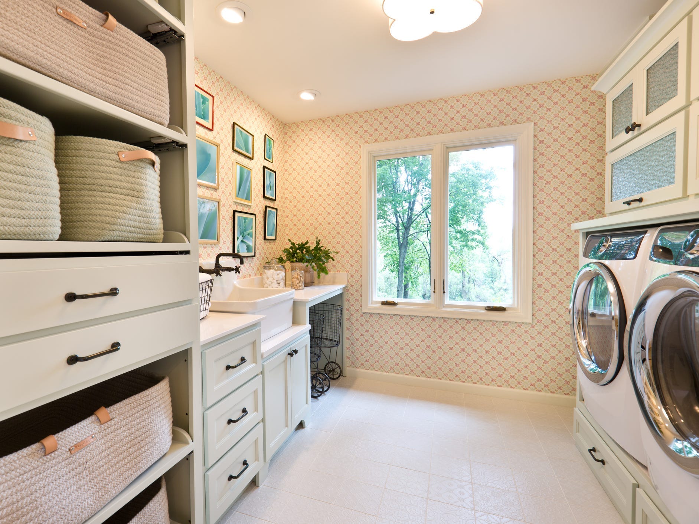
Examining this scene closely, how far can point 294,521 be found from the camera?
1411mm

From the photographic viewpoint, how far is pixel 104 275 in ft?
2.79

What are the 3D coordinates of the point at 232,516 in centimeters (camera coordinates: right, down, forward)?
(-53, 115, 143)

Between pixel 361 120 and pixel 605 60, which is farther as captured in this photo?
pixel 361 120

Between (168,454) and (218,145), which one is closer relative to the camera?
(168,454)

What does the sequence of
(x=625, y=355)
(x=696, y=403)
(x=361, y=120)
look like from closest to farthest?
1. (x=696, y=403)
2. (x=625, y=355)
3. (x=361, y=120)

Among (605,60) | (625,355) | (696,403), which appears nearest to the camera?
(696,403)

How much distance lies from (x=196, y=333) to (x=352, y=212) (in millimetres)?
2026

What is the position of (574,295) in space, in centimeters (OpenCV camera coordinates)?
(122, 18, 172)

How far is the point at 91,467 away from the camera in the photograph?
83 cm

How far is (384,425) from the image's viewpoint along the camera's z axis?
7.22 feet

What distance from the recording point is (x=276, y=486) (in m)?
1.62

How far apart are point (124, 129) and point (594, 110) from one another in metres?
2.91

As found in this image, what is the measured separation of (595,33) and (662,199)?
116 centimetres

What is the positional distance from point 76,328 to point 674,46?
2.45 m

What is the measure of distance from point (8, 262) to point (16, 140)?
10.4 inches

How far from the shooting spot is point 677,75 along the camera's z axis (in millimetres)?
1367

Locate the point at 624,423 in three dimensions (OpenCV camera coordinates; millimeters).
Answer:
(1098, 643, 1266)

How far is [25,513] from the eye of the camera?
0.70 meters

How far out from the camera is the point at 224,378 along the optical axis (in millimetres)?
1316

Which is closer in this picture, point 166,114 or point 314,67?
point 166,114

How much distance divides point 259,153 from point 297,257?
0.95 m

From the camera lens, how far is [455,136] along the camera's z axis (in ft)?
8.67
